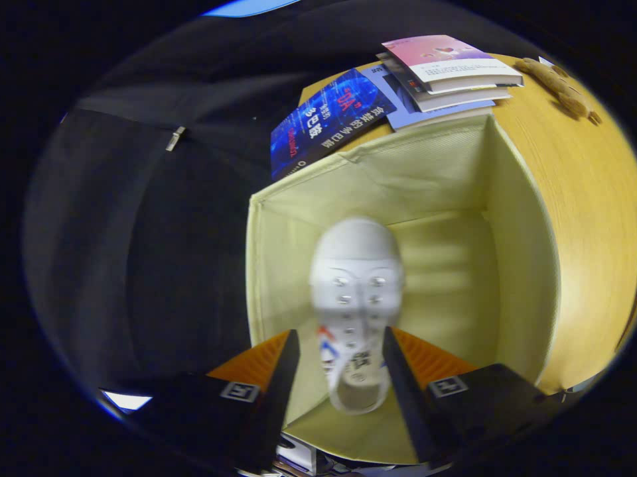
**Question:** For this photo, is the open pale-yellow fabric storage box located at (428, 179) or the blue book located at (328, 119) closer to the camera?
**Answer:** The open pale-yellow fabric storage box

**Question:** So how far away from us is the surface at (445, 299) in this picture? A rough figure will do. Don't use digits.
**Answer:** Two hundred nineteen millimetres

**Question:** What's the distance to the surface at (292, 255) from the camera position? A rough figure will do. Don't use digits.
**Answer:** Two hundred eleven millimetres

**Question:** Need depth of the surface at (413, 330) from the camera. A rough figure will do. Don't use digits.
**Answer:** Two hundred forty millimetres

**Question:** How far back from the lens is the surface at (467, 351)? A rough figure will do. Don't use digits.
**Answer:** One hundred eighty-six millimetres

**Question:** Is it more than 360 millimetres from the camera to the surface at (443, 324)? True or false?
**Answer:** False

**Question:** Need to know if the surface at (184, 192) is further from the camera than the surface at (510, 189). True or false?
**Answer:** True

